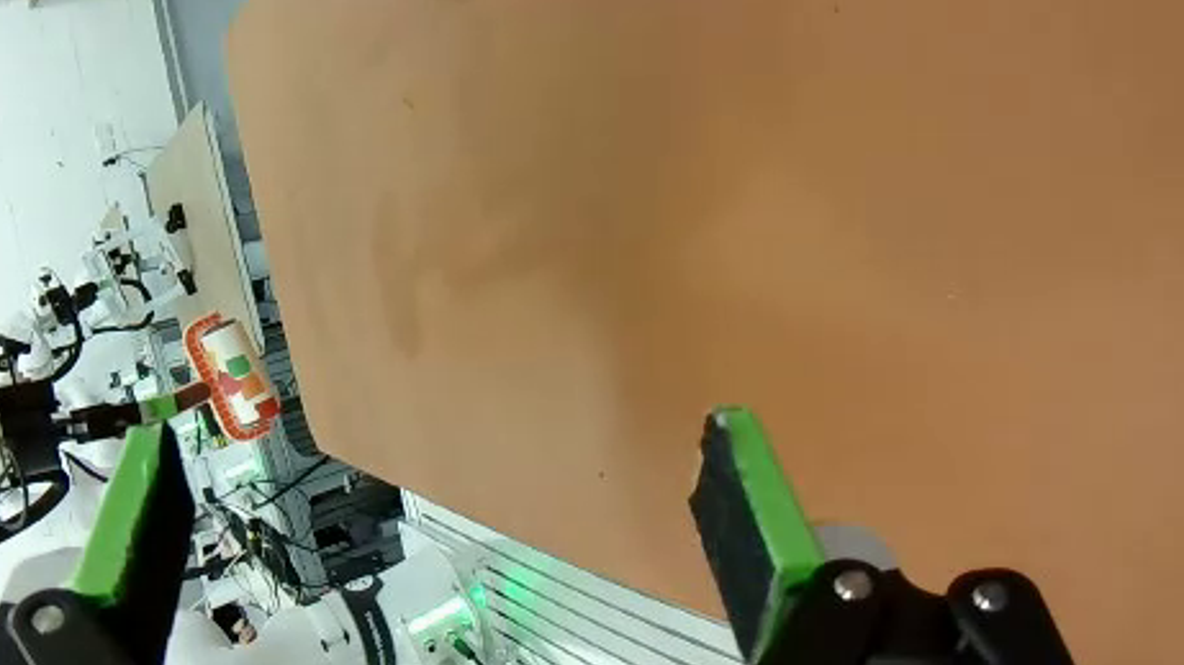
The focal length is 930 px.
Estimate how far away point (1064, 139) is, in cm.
28.4
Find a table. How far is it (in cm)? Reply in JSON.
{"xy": [789, 44], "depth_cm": 39.6}
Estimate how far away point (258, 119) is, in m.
1.16
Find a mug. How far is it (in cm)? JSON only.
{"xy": [227, 373], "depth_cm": 91.5}
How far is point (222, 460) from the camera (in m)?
2.56
